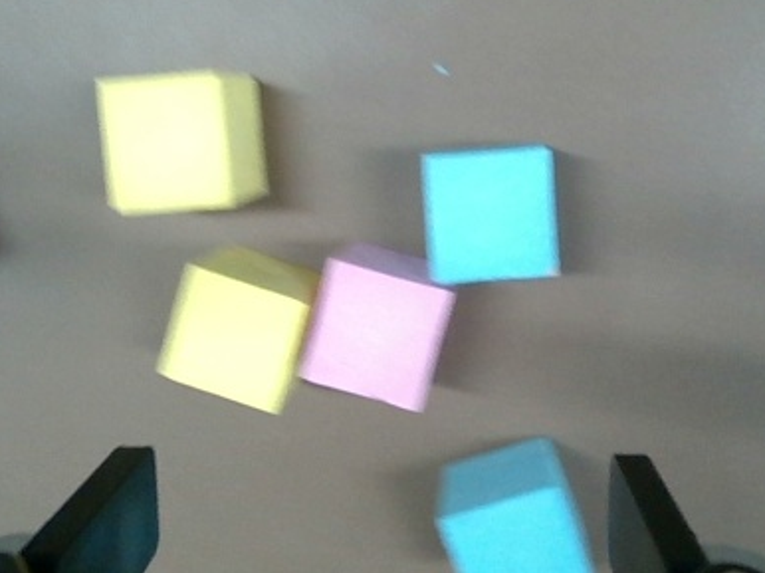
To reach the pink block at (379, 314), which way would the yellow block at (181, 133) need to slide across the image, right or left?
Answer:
right
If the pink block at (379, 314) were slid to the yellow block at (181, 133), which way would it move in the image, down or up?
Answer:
up
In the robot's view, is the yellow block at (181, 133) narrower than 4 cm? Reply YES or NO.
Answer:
NO
